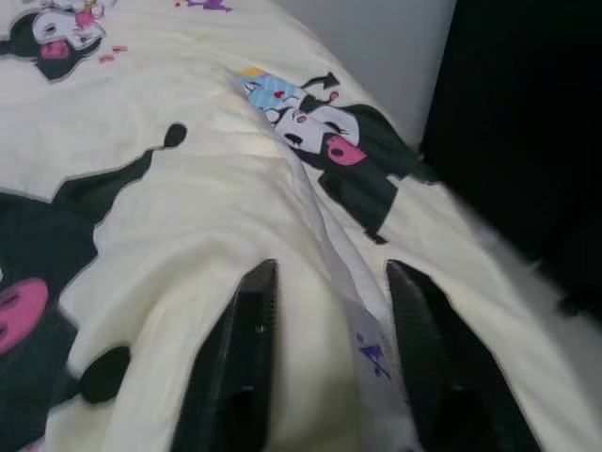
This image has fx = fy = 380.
Input: From where this photo was taken, how far away is point 582,349?
Output: Roughly 32 in.
Input: depth of point 271,153
Output: Close to 8 in.
Input: Depth reading at point 99,241?
Output: Around 8 in.
Input: Could you tell me how far apart point 273,310 and point 582,349 really are?
Output: Estimated: 38 in.
Input: Depth of point 355,141 from the viewer?
Output: Estimated at 14 in.
Input: Point 273,310 — depth?
Output: The depth is 3 in.
Input: How far from point 98,308 is point 355,141?
Output: I'd say 11 in.
Input: Quick one: point 409,349 or point 98,308, which is farther out from the camera?
Output: Point 98,308 is the more distant one.
